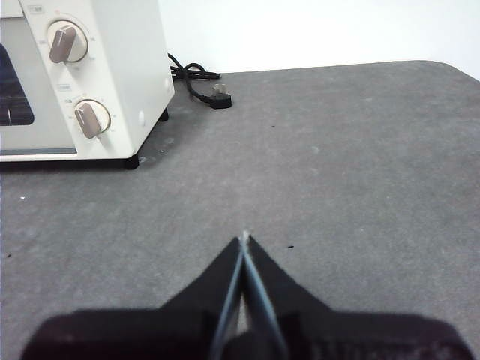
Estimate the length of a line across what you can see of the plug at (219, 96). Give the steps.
Physical size ≈ 3.3 cm
Edges: (211, 96), (230, 96)
Size in the image = 230 − 211 = 19 px
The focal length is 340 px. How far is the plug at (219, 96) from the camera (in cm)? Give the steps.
Distance from the camera = focal length × physical size ÷ size in the image = 340 × 3.3 ÷ 19 = 59.1 cm
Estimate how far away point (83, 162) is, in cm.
42.9
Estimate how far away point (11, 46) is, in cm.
31.4
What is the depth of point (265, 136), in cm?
46.9
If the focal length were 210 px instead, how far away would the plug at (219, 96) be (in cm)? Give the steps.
Distance from the camera = focal length × physical size ÷ size in the image = 210 × 3.3 ÷ 19 = 36.5 cm
